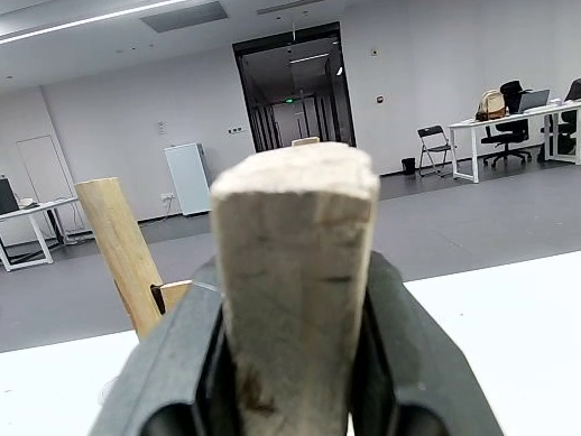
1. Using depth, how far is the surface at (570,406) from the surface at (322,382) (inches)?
~9.9 in
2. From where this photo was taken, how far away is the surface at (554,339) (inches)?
The depth is 10.8 in.
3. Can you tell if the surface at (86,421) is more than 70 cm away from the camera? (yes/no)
no
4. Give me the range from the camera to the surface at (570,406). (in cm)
21.3 cm from the camera.
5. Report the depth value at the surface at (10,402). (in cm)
It's roughly 33.4 cm from the lens.
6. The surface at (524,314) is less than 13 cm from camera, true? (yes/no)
no
